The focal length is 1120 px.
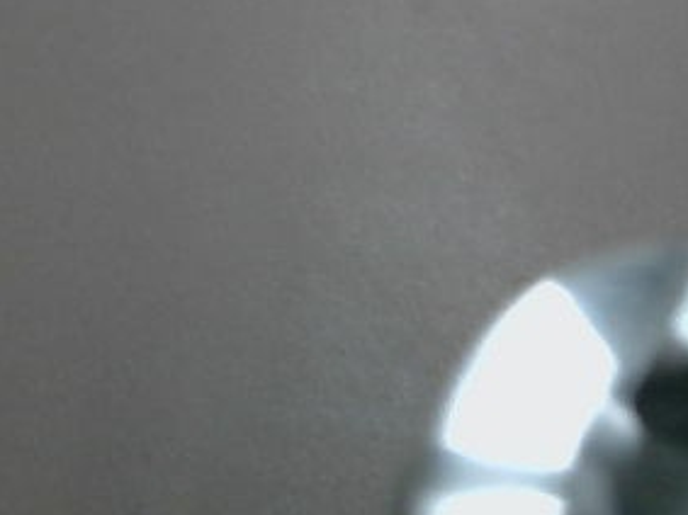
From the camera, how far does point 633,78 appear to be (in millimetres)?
330

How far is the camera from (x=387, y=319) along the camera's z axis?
0.903 feet

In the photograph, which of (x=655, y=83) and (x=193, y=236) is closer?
(x=193, y=236)

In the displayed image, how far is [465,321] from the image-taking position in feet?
0.905

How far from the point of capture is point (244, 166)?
0.989ft

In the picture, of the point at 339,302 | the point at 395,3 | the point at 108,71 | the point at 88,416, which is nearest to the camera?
the point at 88,416

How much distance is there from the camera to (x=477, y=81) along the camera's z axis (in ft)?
1.068

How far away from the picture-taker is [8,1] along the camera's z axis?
0.333 m

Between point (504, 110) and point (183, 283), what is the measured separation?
105mm

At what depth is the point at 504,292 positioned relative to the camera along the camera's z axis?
0.282 m

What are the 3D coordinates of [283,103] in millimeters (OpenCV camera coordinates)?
(-17, -43, 316)

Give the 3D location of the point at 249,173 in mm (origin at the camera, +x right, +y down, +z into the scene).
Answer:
(-25, -22, 300)

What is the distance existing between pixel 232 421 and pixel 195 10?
0.136 meters

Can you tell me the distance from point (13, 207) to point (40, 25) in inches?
2.61

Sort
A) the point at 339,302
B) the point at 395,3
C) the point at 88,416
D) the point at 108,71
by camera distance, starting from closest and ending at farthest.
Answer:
the point at 88,416 < the point at 339,302 < the point at 108,71 < the point at 395,3

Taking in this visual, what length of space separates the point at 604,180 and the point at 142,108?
0.128m

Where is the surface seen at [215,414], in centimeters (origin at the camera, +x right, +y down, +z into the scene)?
(-2.8, 3.4, 25.8)

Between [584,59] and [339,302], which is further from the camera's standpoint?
[584,59]

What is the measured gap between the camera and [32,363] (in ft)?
0.865

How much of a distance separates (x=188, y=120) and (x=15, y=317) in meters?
0.072

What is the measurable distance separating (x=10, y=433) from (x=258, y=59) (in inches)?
4.99

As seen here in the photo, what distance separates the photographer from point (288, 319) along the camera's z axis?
10.78 inches
